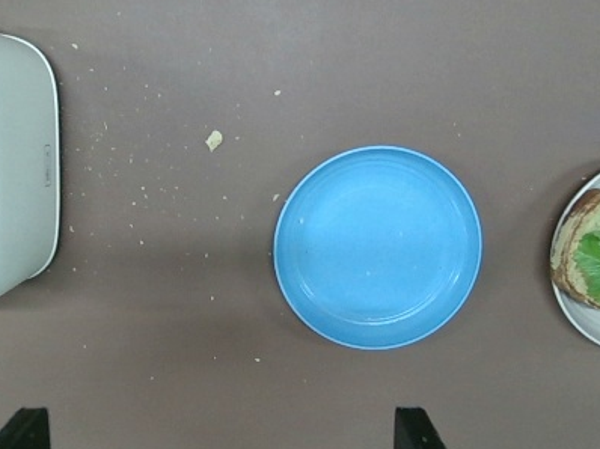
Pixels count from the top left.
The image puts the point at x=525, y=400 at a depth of 63.0cm.
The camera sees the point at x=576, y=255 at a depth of 56.1cm.
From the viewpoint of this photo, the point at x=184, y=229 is 57.1cm away.
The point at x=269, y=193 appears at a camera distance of 57.0cm.
